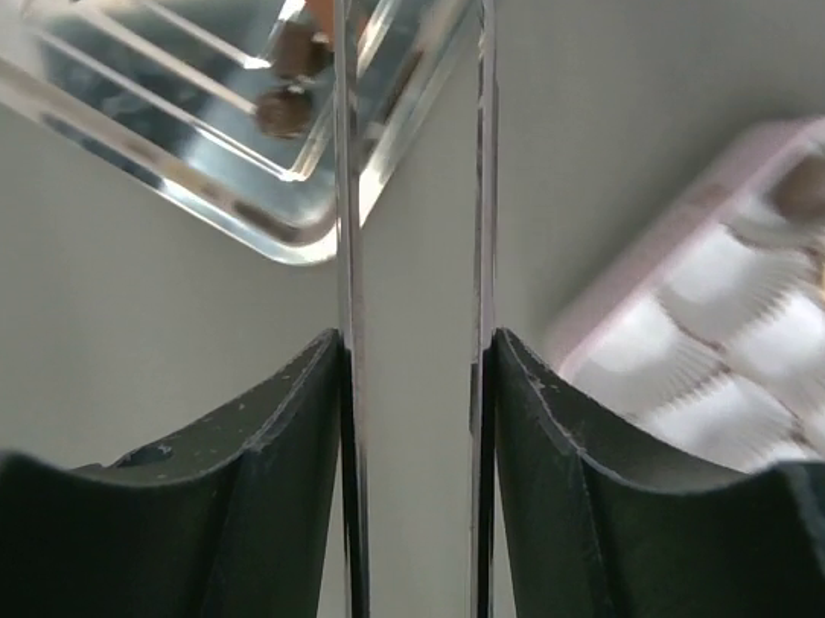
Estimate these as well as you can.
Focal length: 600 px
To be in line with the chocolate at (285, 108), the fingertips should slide 7.2 cm to the left.
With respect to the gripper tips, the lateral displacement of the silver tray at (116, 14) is 16.6 cm to the left.
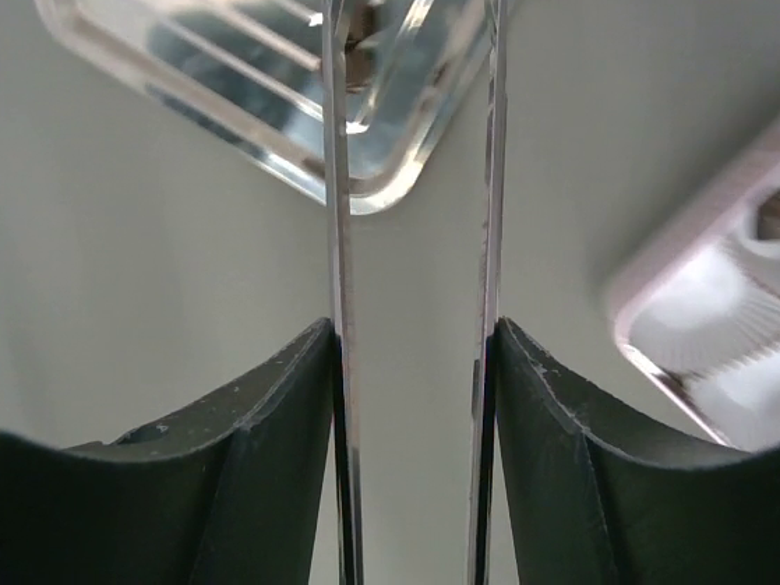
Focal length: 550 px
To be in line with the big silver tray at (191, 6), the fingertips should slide 13.3 cm to the left.
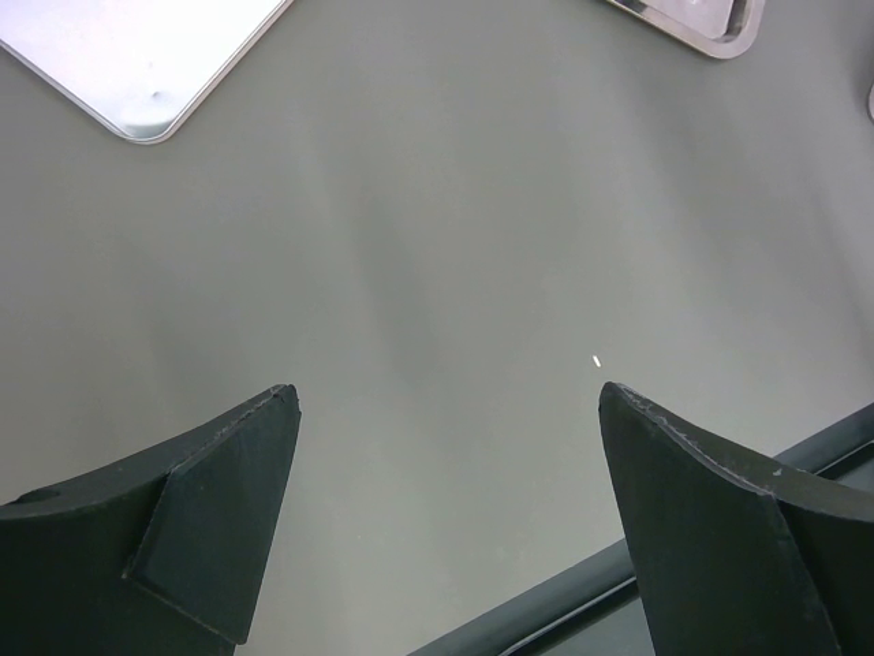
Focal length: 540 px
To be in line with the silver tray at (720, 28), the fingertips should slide 20.0 cm to the right.
